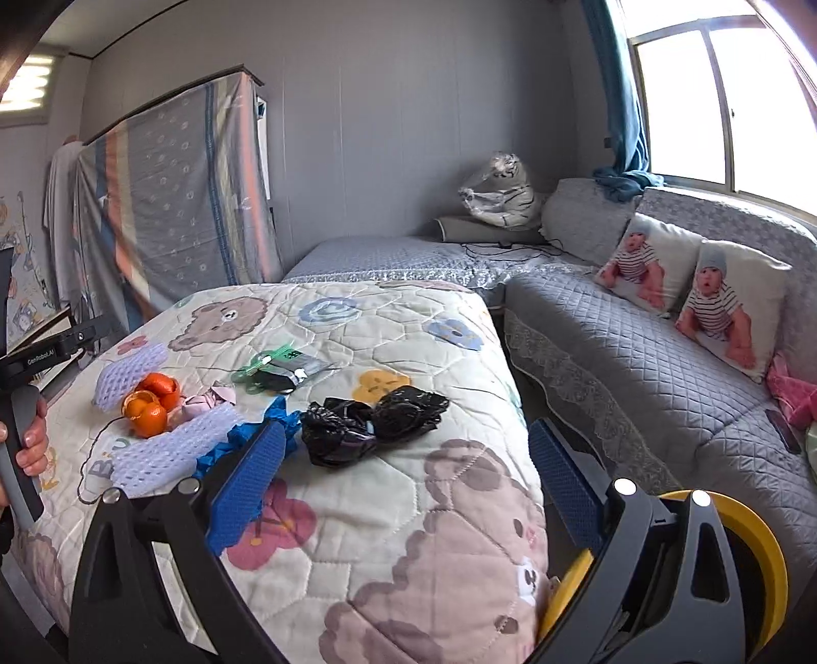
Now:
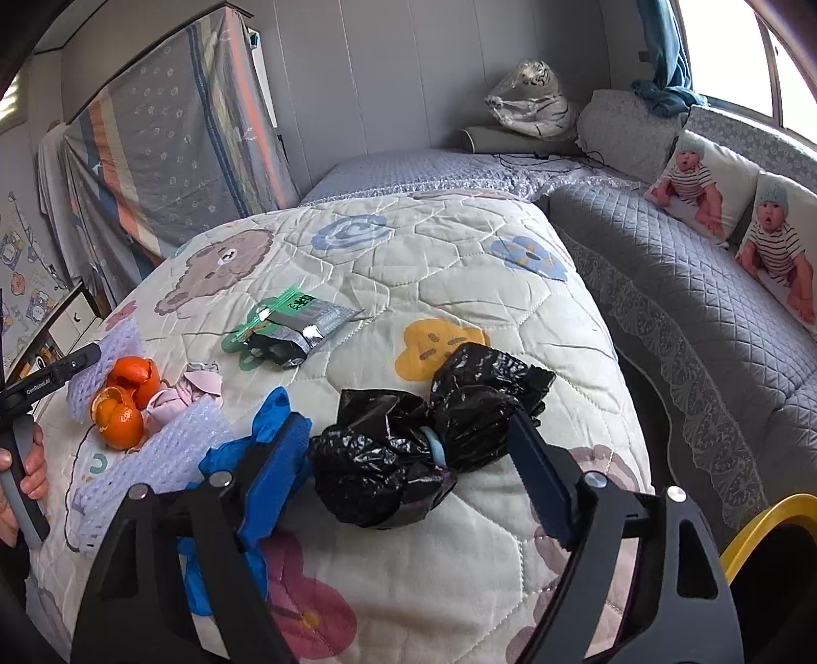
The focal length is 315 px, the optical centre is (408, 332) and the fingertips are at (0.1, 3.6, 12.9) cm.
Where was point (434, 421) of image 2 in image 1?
[372, 416]
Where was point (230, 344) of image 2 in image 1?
[237, 377]
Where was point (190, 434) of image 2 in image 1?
[216, 423]
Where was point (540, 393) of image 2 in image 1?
[436, 408]
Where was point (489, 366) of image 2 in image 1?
[407, 394]
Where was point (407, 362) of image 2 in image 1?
[360, 393]
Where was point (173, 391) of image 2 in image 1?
[201, 397]
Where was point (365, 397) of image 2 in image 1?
[333, 401]
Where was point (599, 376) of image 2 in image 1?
[486, 407]
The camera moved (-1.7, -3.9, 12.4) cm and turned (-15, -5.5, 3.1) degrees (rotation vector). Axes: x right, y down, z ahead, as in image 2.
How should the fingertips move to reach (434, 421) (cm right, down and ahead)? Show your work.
Match in image 1: (372, 416)
Lens distortion: small
Corrected for the turn = (372, 416) rotated by (15, 5.5, -3.1) degrees = (405, 332)
Disparity in y = 332 - 421 = -89 px
Pixels from centre = 332 - 332 = 0 px
Depth = (focal length × move down - pixels from centre × move ahead) / disparity = (315 × (-3.9) - 0 × 12.4) / (-89) = (-1228.5 - 0) / (-89) = -1228.5 / (-89) = 13.8 cm
Right of the camera = (x - centre x) × depth / focal length = (434 - 408) × 13.8 / 315 = 1.1 cm
Down from the camera = (y - centre y) × depth / focal length = (421 - 332) × 13.8 / 315 = 3.9 cm
Offset = (right, down, depth) - fingertips = (1.1, 3.9, 13.8) - (0.1, 3.6, 12.9) = (1.0, 0.3, 0.9) cm
Is that point where the fingertips would close? maybe
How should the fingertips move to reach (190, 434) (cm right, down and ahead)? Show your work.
Match in image 1: (216, 423)
Lens distortion: large, but it mostly cancels out here
Corrected for the turn = (216, 423) rotated by (15, 5.5, -3.1) degrees = (265, 344)
Disparity in y = 344 - 434 = -90 px
Pixels from centre = 344 - 332 = 12 px
Depth = (focal length × move down - pixels from centre × move ahead) / disparity = (315 × (-3.9) - 12 × 12.4) / (-90) = (-1228.5 - 148.8) / (-90) = -1377.3 / (-90) = 15.3 cm
Right of the camera ≈ -13.6 cm
Down from the camera ≈ 6.4 cm
Offset = (right, down, depth) - fingertips = (-13.6, 6.4, 15.3) - (0.1, 3.6, 12.9) = (-13.7, 2.8, 2.4) cm
Is that point where the fingertips would close? no
